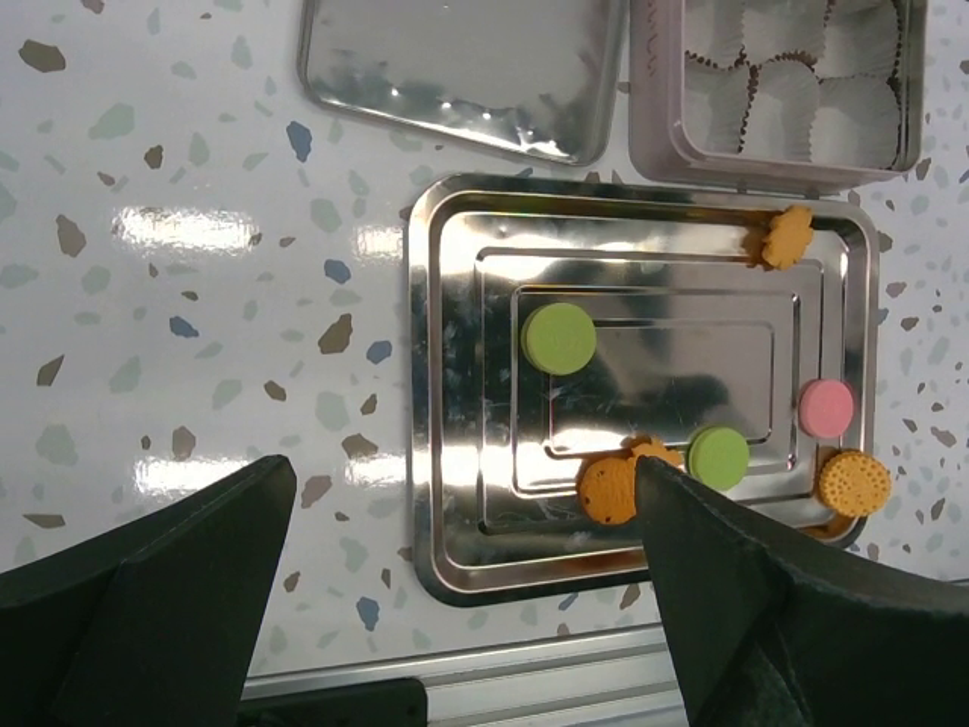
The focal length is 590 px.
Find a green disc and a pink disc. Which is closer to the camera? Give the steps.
Green disc: at (560, 329), depth ≈ 36.5 cm
Pink disc: at (825, 412), depth ≈ 43.0 cm
Depths: 36.5 < 43.0
Closer: green disc
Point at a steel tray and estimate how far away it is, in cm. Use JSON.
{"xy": [712, 340], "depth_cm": 40.6}
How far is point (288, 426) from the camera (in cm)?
33.0
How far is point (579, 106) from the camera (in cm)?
36.7
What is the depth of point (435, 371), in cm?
34.9
